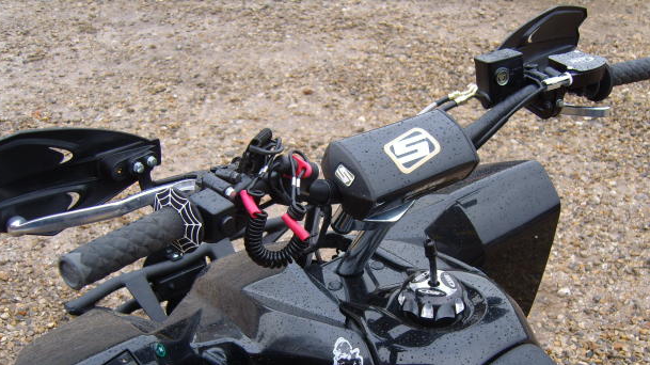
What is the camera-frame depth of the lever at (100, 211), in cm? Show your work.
Edges: (6, 232), (195, 189)
True size across the view ≈ 17.1 cm
Apparent size = sqrt((195 - 6)^2 + (232 - 189)^2) = 194 px
Focal length ≈ 730 px
Distance = focal length * true size / apparent size = 730 * 17.1 / 194 = 64.3 cm
